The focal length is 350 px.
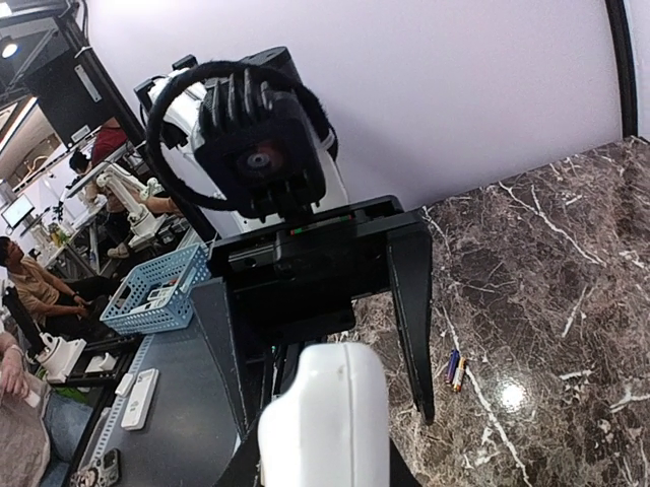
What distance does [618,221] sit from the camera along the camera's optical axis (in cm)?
39.1

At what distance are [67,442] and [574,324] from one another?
107.2 centimetres

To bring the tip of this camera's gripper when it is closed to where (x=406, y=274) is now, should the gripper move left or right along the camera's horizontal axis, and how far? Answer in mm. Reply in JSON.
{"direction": "right", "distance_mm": 36}

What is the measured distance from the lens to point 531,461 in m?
0.251

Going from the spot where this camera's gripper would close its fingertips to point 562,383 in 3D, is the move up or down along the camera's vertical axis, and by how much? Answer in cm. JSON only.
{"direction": "down", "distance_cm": 9.9}

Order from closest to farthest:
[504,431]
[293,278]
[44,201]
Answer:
[293,278] → [504,431] → [44,201]

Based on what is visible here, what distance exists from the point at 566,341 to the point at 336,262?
34.6 cm

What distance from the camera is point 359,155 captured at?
2.174ft

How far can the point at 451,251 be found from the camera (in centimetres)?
53.6

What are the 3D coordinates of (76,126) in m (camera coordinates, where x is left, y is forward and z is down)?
(0.594, 0.691, -0.294)

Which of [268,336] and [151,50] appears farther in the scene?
[151,50]

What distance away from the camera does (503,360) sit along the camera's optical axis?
35.5cm

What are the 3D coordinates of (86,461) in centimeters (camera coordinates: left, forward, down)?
(46.1, 50.1, 43.7)

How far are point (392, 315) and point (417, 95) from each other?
392mm

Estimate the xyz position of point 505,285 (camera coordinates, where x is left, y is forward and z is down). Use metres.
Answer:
(-0.263, 0.431, 0.057)

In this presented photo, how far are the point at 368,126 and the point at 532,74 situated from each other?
0.347 m

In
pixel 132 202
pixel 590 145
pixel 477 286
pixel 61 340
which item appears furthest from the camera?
pixel 132 202

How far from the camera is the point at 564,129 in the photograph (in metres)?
0.571

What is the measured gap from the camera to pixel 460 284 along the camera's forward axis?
1.561 feet

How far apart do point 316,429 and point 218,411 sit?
505mm

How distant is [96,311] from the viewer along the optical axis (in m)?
2.542

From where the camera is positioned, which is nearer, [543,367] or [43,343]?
[543,367]

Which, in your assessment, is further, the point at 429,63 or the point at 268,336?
the point at 429,63

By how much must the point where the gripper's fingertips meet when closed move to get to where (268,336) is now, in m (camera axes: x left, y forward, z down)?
(0.026, 0.092, -0.001)

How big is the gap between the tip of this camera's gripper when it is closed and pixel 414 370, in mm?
44

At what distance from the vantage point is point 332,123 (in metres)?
0.630

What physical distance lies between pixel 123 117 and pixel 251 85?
69.4 cm
